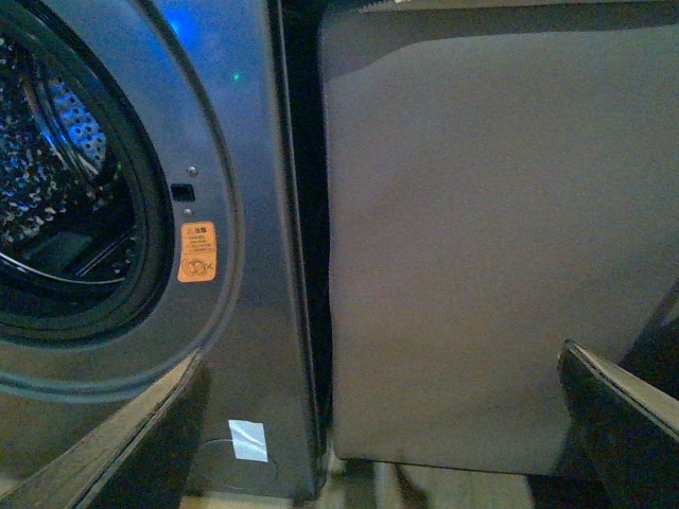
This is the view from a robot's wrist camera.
What's the distance to the spot at (234,174) from the camera position?
Answer: Approximately 13.1 inches.
What's the distance to the spot at (37,375) from the camera position?
Answer: Approximately 19.3 inches.
What's the distance to the spot at (190,147) from the camera position?
Answer: Approximately 12.8 inches.
What's the distance to the spot at (39,161) from the camera position?
Answer: Approximately 30.2 inches.
What's the distance to the spot at (250,461) from the camera position?
Answer: Approximately 21.1 inches.
What's the distance to the spot at (152,445) from the camera position?
Answer: Approximately 2.9 inches.
What is the depth value of the spot at (360,46)?
Answer: Approximately 11.6 inches.
